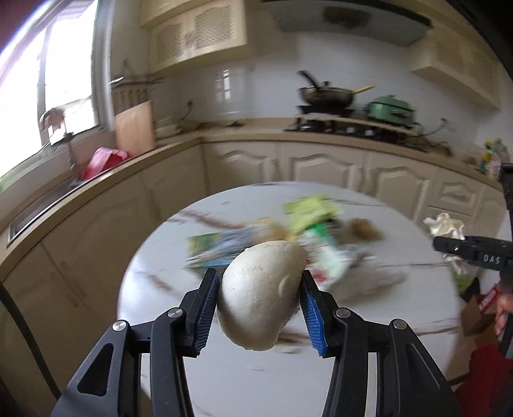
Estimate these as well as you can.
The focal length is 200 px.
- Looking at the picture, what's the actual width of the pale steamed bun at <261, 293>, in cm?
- About 4.5 cm across.
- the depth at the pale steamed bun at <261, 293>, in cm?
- Approximately 9.3 cm.
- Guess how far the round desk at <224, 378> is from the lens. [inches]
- About 5.4 in from the camera.
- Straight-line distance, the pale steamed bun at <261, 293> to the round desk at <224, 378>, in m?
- The distance is about 0.118 m.
